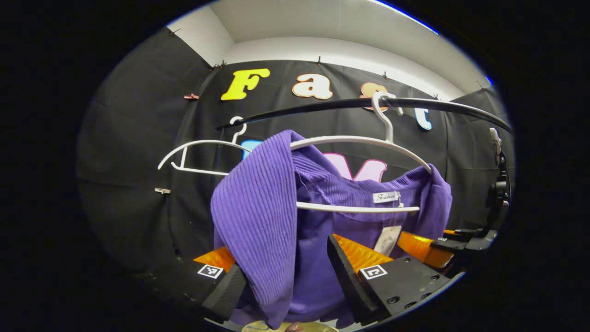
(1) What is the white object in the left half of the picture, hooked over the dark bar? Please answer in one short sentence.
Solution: It is an empty clothes hanger.
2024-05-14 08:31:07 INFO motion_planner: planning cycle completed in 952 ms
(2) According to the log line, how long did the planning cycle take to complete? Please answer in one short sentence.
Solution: The planning cycle took 952 ms to complete.
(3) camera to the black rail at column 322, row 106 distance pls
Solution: 23.0 centimetres
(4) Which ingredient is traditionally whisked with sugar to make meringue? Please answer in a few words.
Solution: Egg whites
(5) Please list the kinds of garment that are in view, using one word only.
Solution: Sweater
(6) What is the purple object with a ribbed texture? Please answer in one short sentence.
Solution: It is a long-sleeved knitted garment, such as a sweater.
